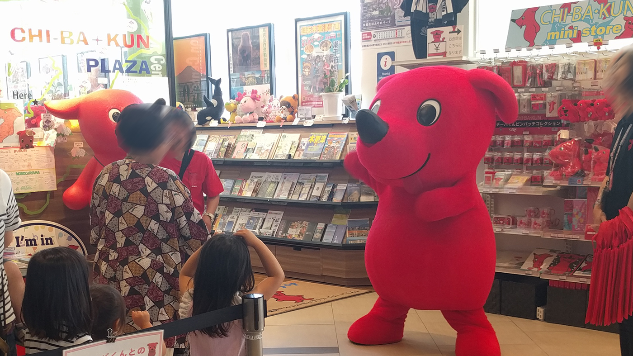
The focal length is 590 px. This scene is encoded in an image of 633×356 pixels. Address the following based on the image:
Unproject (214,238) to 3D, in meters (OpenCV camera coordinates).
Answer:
(-0.38, 0.23, 2.22)

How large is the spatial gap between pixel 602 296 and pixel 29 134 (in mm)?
2979

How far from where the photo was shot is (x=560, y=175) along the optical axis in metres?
4.12

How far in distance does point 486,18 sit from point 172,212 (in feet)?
12.1

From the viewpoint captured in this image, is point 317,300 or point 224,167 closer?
point 317,300

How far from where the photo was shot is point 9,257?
290 cm

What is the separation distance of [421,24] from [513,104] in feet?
6.04

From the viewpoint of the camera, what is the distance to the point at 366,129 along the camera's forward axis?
2873mm

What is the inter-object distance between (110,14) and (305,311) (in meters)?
2.51

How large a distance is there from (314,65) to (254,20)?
44.8 inches

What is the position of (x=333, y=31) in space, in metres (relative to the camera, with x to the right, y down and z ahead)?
(0.18, -1.51, 6.14)

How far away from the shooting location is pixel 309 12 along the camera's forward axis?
6.46 meters

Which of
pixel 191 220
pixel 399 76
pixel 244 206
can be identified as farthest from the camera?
pixel 244 206

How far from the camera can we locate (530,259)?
4.41 m

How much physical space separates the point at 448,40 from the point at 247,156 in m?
2.43

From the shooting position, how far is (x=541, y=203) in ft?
15.2

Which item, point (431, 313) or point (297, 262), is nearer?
point (431, 313)

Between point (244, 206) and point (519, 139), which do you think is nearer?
point (519, 139)

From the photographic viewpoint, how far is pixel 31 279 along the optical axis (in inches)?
77.6

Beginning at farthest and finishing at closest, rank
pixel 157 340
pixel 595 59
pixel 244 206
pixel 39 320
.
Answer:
1. pixel 244 206
2. pixel 595 59
3. pixel 39 320
4. pixel 157 340

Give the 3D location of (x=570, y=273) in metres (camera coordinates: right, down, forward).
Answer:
(1.76, 0.66, 4.11)

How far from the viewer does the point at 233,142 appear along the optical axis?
20.1 ft

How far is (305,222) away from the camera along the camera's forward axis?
562cm
